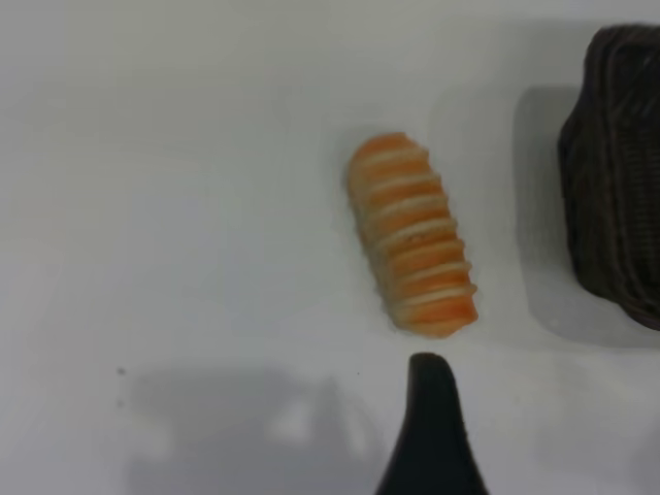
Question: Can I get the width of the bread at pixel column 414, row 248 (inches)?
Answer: 2.6 inches

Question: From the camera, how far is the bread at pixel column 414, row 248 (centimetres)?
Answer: 41.0 centimetres

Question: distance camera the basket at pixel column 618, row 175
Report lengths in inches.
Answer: 14.9 inches

